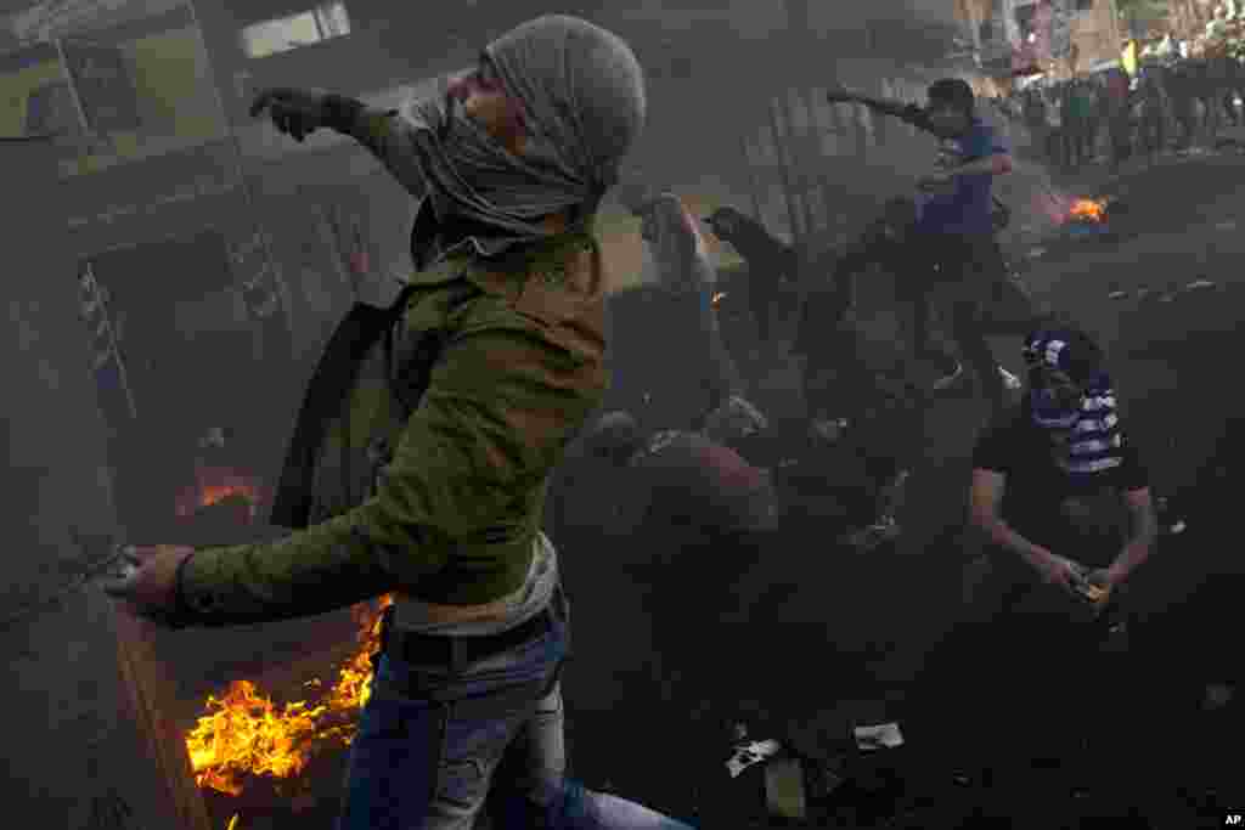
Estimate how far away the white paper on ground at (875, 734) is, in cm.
376.1
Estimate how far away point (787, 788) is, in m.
3.541
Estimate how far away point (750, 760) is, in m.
3.797
